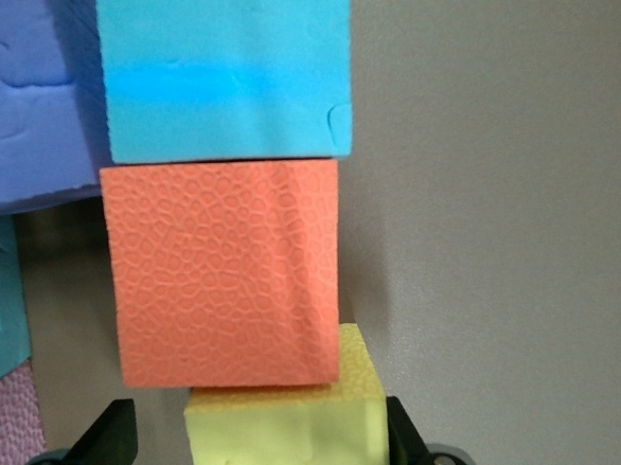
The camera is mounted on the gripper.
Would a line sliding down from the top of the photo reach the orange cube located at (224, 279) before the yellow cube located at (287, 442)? yes
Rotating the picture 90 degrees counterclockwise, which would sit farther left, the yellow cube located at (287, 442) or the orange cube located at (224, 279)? the orange cube
